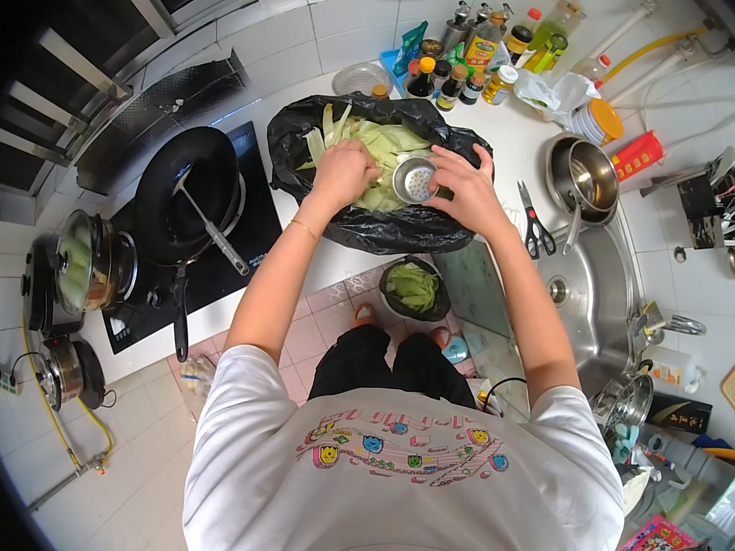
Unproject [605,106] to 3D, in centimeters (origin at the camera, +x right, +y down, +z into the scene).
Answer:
(62.3, -47.4, 44.5)

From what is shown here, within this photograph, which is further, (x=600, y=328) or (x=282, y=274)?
(x=600, y=328)

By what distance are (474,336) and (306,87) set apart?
1.24 meters

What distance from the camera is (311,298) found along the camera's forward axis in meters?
1.36

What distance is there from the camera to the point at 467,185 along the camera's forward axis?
1.141 ft

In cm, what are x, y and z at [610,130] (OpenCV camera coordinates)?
(63.3, -40.1, 46.0)

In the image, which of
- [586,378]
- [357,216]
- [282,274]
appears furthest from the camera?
[586,378]

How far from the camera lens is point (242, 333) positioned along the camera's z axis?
1.048ft

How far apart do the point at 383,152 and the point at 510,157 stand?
1.207ft

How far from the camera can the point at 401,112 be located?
43.1 centimetres

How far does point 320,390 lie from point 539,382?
41.2 centimetres

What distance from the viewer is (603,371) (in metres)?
0.69

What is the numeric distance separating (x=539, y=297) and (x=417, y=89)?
0.47m

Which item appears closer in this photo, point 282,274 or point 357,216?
point 282,274

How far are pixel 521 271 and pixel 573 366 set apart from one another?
0.15 m

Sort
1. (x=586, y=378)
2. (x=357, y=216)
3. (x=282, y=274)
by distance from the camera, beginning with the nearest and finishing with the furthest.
(x=282, y=274)
(x=357, y=216)
(x=586, y=378)

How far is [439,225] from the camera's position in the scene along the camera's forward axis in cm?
44.8

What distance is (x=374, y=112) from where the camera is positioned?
44.7 cm

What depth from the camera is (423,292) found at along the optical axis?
1.09 metres

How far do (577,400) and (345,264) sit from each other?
1.650ft

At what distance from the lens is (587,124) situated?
49.5 centimetres

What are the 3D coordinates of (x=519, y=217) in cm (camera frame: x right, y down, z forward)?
(35.8, -14.1, 58.7)
